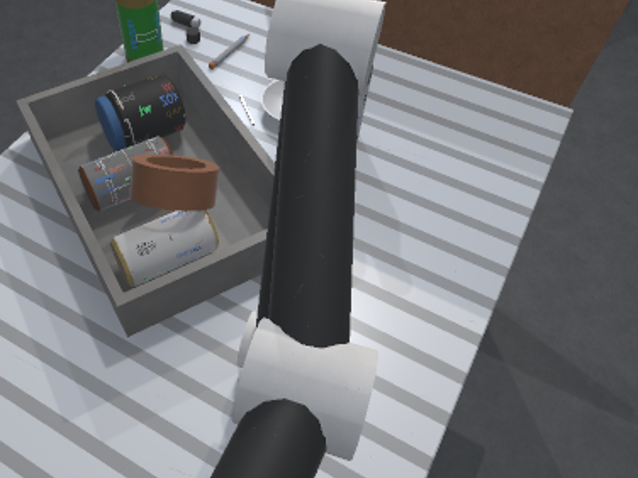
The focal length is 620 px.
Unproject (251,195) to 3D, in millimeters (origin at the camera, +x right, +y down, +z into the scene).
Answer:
(-94, -61, 857)

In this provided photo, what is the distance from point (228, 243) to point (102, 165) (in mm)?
194

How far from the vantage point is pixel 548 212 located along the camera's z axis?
2069 millimetres

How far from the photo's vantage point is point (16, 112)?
6.934 ft

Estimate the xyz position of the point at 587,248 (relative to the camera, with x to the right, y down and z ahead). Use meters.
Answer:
(0.802, 0.027, 2.000)

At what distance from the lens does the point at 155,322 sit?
72.7 cm

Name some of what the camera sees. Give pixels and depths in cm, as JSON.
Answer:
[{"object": "jar", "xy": [141, 112], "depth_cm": 82.9}, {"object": "bottle", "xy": [136, 5], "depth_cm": 90.0}, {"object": "can", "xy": [163, 244], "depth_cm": 72.3}]

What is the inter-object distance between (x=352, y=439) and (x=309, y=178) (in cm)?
14.0

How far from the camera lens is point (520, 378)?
172.0 cm

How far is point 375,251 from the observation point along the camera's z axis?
2.711 ft

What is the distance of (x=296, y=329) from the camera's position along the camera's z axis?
12.73 inches

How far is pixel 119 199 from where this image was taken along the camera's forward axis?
0.794 meters

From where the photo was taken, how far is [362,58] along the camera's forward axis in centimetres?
37.6
